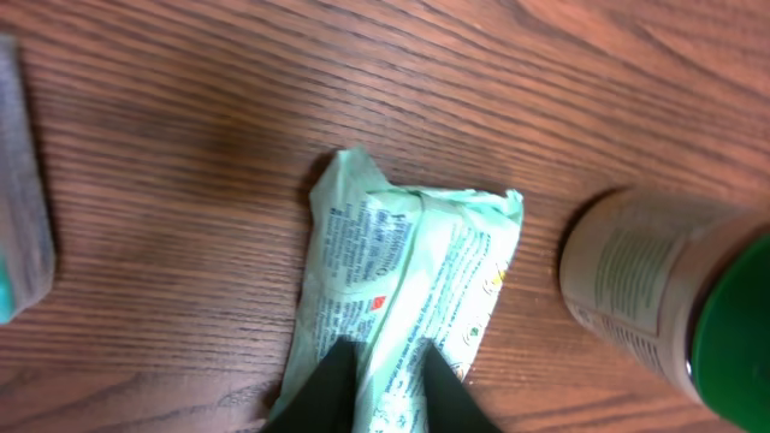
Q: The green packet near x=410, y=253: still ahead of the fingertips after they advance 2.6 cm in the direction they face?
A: Nope
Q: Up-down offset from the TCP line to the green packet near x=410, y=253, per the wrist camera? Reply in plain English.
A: The green packet near x=410, y=253 is 2.2 cm up.
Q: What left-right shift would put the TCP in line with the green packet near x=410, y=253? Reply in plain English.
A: About 0.7 cm to the right, I think.
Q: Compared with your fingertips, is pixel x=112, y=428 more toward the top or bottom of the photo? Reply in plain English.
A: Pixel x=112, y=428 is nearer the bottom of the photo than the fingertips.
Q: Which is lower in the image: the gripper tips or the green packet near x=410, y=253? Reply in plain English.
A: In the image, the gripper tips appear lower than the green packet near x=410, y=253.
